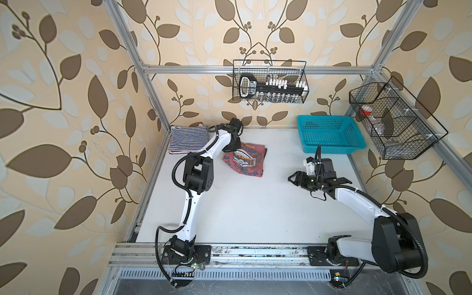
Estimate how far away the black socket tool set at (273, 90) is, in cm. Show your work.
Physical size ≈ 11.7 cm
Endpoints: (272, 102), (274, 78)
Size in the image = √((274 − 272)² + (102 − 78)²) = 24 px
Focal length ≈ 180 px
Distance from the camera = focal length × physical size ÷ size in the image = 180 × 11.7 ÷ 24 = 87.8 cm
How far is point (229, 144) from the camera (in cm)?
87.0
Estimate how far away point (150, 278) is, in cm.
70.8
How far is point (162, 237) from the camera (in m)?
0.80
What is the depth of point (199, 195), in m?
0.63
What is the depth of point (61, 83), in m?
0.55
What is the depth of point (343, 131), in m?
1.18
